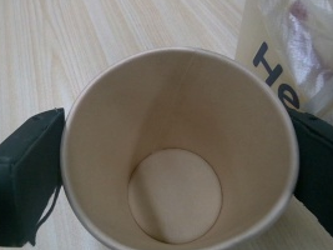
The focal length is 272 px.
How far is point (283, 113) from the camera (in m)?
0.084
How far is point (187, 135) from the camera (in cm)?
15.3
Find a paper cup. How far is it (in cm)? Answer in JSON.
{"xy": [180, 151], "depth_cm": 16.6}
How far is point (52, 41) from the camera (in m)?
0.233
